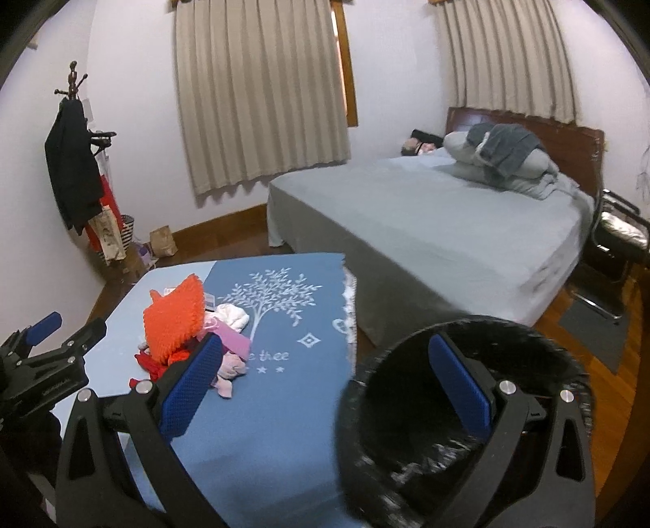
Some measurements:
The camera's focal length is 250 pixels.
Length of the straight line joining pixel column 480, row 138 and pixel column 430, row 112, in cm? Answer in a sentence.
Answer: My estimate is 176.0 cm.
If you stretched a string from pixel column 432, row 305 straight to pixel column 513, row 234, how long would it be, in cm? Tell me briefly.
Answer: Somewhere around 43.8 cm.
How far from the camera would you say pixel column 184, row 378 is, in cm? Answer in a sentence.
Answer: I'd say 7.6 cm.
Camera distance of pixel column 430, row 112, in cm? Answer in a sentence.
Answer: It's 241.3 cm away.
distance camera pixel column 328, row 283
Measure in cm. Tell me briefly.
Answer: 48.8 cm from the camera.
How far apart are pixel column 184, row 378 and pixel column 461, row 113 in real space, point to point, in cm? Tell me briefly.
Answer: Best guess: 295.2 cm.
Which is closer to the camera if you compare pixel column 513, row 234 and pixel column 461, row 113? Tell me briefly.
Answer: pixel column 513, row 234
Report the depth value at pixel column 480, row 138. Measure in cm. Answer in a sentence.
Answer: The depth is 110.9 cm.
